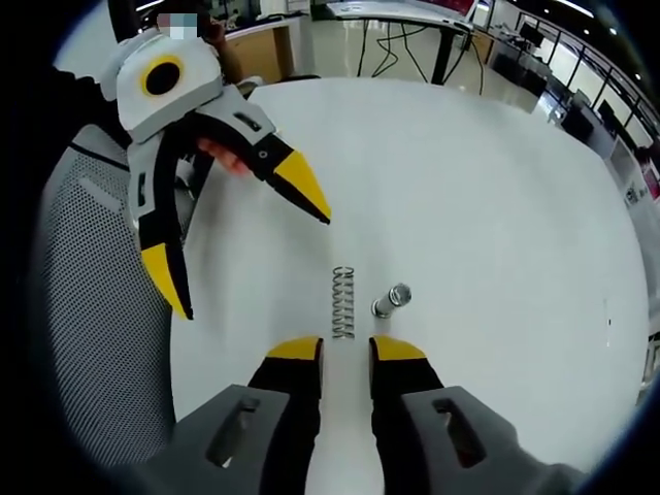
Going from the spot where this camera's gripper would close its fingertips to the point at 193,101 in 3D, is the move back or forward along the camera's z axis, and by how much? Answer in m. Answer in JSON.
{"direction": "back", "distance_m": 0.027}

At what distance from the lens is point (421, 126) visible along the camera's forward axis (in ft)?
0.80

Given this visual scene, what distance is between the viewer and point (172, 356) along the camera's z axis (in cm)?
13.7

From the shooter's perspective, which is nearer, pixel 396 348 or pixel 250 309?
pixel 396 348

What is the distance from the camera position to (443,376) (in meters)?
0.13

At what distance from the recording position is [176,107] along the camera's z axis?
0.09 meters

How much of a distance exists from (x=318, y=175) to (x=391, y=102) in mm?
187

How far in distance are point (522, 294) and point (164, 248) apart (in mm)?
281

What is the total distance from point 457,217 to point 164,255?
0.760ft

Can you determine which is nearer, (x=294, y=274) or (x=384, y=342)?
(x=384, y=342)

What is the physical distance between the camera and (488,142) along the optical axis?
0.24 m

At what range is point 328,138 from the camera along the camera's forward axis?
23.5 centimetres

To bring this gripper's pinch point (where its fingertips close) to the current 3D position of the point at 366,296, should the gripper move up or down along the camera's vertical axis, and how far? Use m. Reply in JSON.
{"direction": "up", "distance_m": 0.023}

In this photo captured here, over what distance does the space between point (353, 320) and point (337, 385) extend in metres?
0.05

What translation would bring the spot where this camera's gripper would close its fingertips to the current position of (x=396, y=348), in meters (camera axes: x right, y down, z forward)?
(0.021, -0.016, -0.040)

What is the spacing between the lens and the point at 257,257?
0.574ft

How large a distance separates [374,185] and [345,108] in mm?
148

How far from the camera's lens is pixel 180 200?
0.19 metres

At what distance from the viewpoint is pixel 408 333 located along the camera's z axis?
14.4 cm

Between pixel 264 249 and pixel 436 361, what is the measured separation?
0.17 meters

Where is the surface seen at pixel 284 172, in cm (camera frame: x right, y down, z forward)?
(-3.2, -4.2, 12.1)

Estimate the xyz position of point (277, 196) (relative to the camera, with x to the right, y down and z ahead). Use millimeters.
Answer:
(-58, -45, 201)

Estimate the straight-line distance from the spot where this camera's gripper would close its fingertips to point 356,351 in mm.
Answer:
23

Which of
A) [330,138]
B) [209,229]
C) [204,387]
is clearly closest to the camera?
[204,387]

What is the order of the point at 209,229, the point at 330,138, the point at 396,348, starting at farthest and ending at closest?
the point at 330,138 > the point at 209,229 > the point at 396,348

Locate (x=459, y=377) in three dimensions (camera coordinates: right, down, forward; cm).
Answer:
(9.3, 10.3, 12.5)
